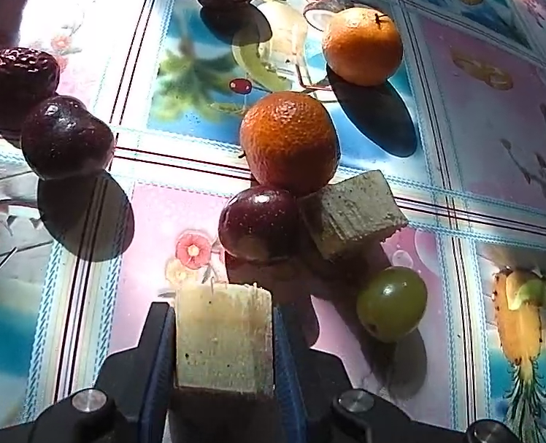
Please compare pixel (x=287, y=381) and pixel (x=370, y=384) and say which is nearer to the camera. Pixel (x=287, y=381)
Need depth of pixel (x=520, y=51) from the camera. 286 mm
depth check: pixel (x=328, y=425) vs pixel (x=504, y=261), which is farther Pixel (x=504, y=261)
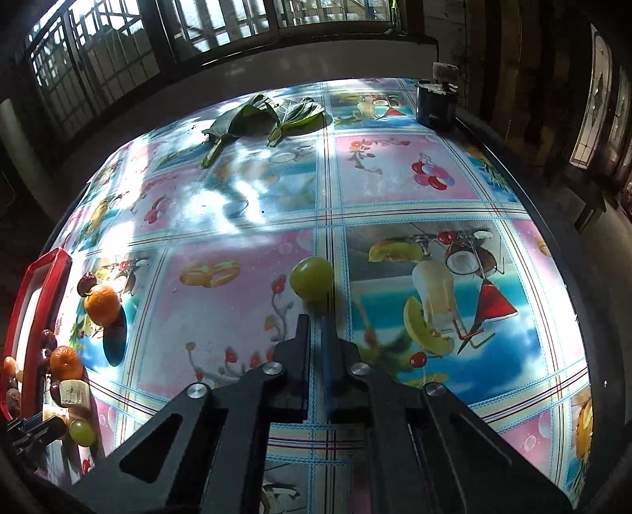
Please compare pixel (x=306, y=427) and pixel (x=329, y=309) and say which is nearer to the camera. Pixel (x=306, y=427)
Need depth of pixel (x=250, y=249) from the camera. 175 mm
depth check: pixel (x=297, y=161) vs pixel (x=253, y=128), which is farther Pixel (x=253, y=128)
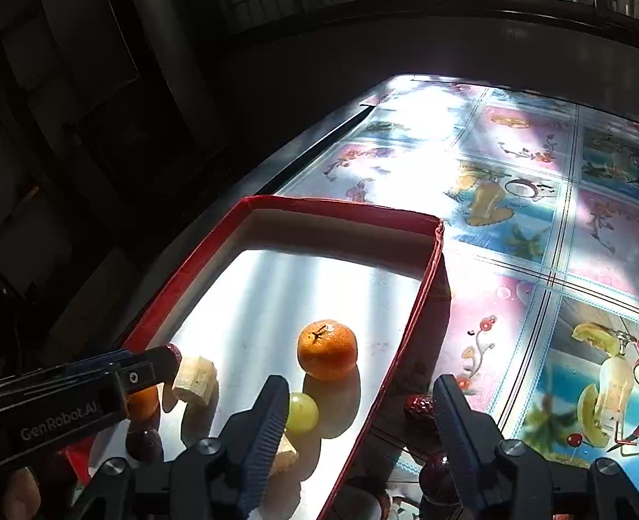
Please compare pixel (x=135, y=201) and pixel (x=561, y=185) and say which is nearer to the camera. Pixel (x=561, y=185)
Need depth of pixel (x=537, y=399) from the camera. 148 mm
depth check: pixel (x=282, y=418) vs pixel (x=291, y=221), which is farther Pixel (x=291, y=221)
